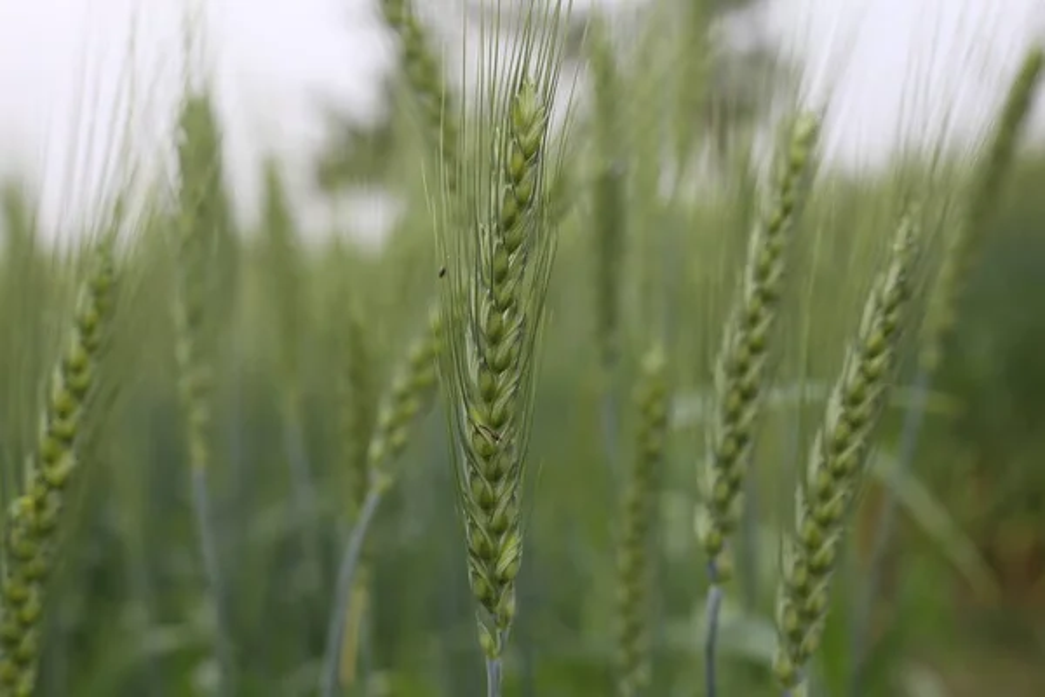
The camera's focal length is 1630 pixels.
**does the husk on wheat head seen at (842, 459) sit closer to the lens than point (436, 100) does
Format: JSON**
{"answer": true}

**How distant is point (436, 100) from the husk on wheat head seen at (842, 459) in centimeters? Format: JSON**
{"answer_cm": 14.4}

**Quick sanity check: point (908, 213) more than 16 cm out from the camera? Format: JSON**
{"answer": true}

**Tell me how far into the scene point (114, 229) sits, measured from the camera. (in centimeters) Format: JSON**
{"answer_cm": 36.9}

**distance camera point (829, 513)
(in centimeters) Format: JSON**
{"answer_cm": 32.5}

